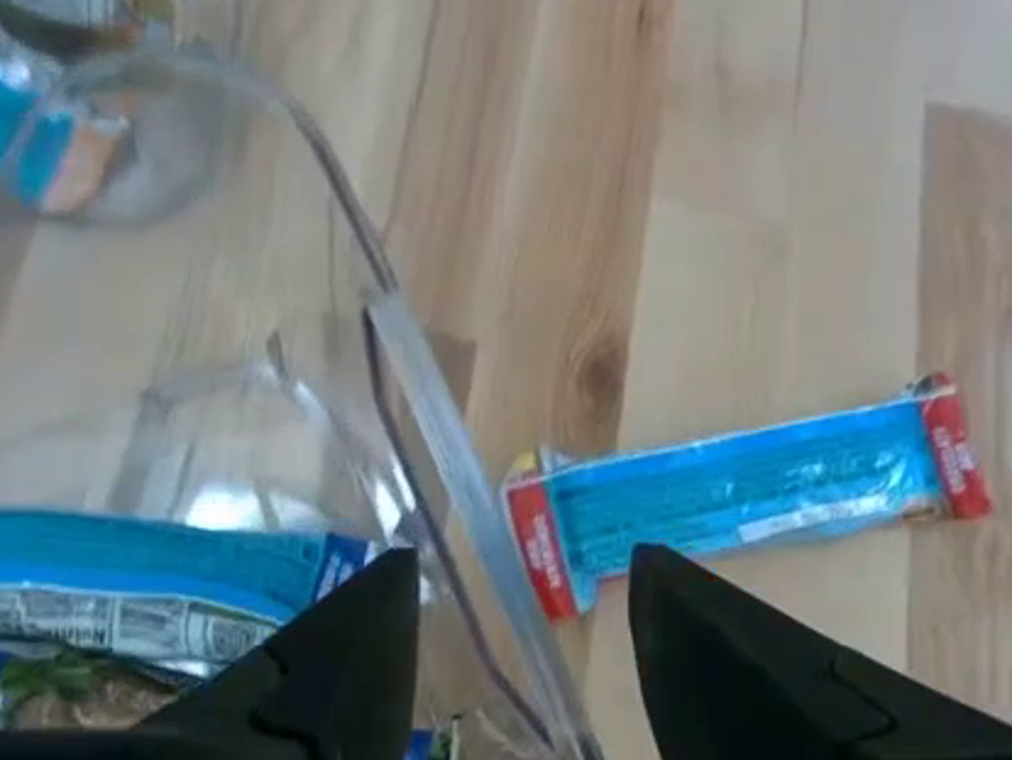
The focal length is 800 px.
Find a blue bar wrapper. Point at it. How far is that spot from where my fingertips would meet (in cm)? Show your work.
Where the fingertips would meet: pixel (531, 587), depth ~ 11.0 cm
Blue bar wrapper: pixel (829, 475), depth ~ 21.0 cm
Ahead = object depth - fingertip depth = 21.0 - 11.0 = 10.0 cm
Right of the fingertips ~ 8.9 cm
Down from the fingertips ~ -1.2 cm
Distance = sqrt(ahead**2 + right**2 + down**2) = sqrt(10.0**2 + 8.9**2 + (-1.2)**2) = 13.4 cm
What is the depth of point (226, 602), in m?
0.186
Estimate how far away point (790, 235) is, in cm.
24.5
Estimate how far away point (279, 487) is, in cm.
21.3
